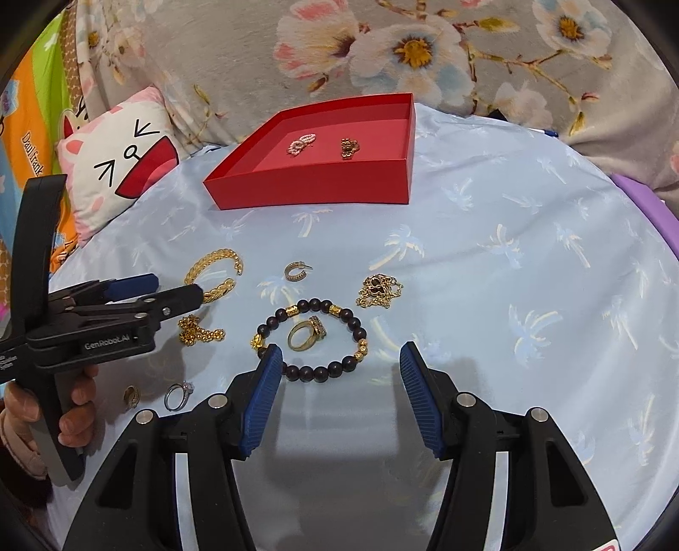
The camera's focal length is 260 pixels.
Is the separation between the surface at [346, 392] and the camera under 6.9 centimeters? Reply YES or NO. NO
Calculate the distance from the surface at [384, 252] to the surface at [346, 392]. Measure in centimeters. A rough figure will do. 11 centimeters
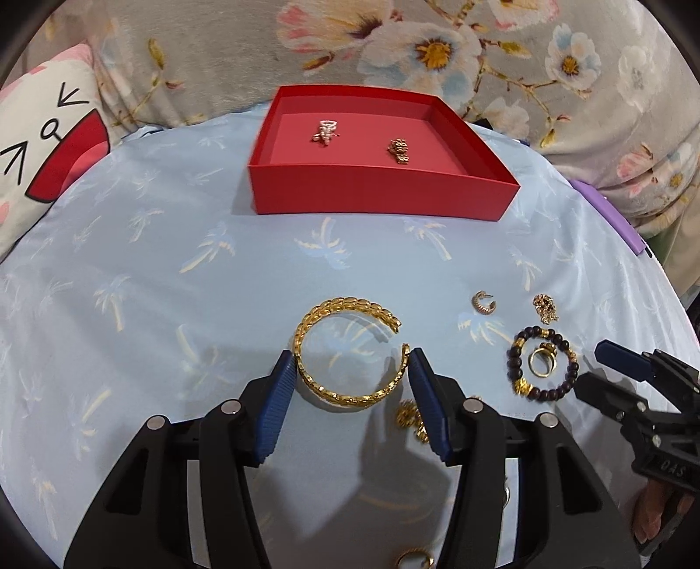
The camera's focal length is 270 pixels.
Is the separation between the surface at [358, 149] and the camera under 46 centimeters? Reply YES or NO. YES
Calculate the distance from the surface at [511, 335] to the surface at [379, 462]. Measure in centimeters. A rough figure will do. 12 centimeters
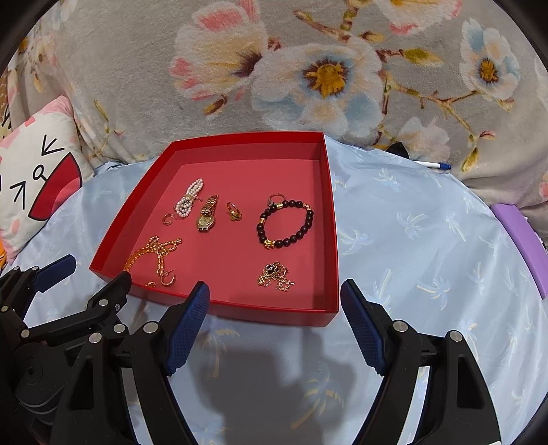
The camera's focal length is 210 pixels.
Is the separation between the surface at [281, 93] and the camera under 20 centimeters? Reply YES or NO. NO
Calculate the distance from the surface at [366, 330] to the surface at [169, 156]. Measure in centimeters. A rough figure will do. 34 centimeters
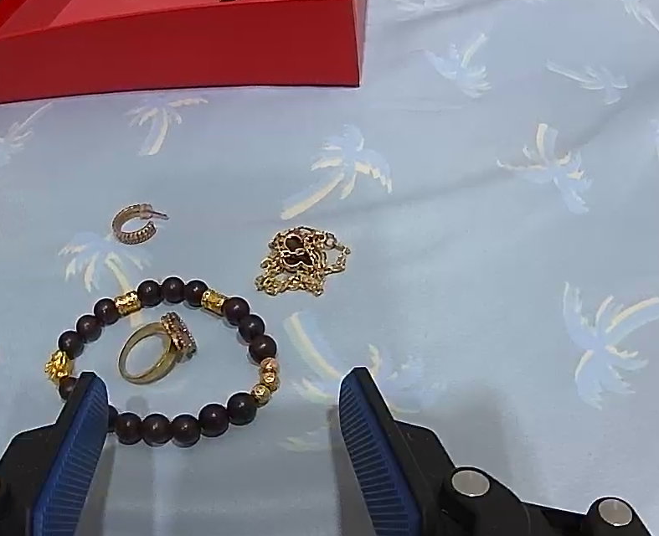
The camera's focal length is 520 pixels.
Is the separation between the surface at [445, 418] and the camera under 9.9 centimeters? Reply YES or NO. NO
Calculate the distance from the surface at [332, 27] to the surface at [272, 237]. Measure in centimeters. A rough figure will do. 10 centimeters
